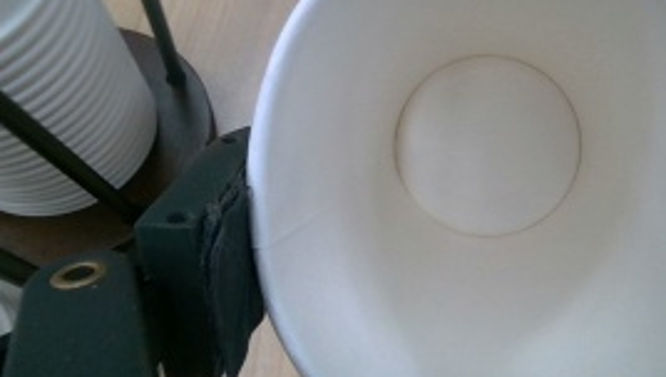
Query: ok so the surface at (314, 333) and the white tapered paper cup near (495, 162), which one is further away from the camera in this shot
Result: the white tapered paper cup near (495, 162)
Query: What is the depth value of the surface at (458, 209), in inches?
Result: 4.7 in
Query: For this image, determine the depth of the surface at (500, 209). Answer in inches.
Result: 4.6 in
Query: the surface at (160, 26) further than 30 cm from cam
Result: no
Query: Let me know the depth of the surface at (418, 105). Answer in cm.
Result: 11.1 cm
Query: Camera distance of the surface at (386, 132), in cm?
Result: 11.0 cm
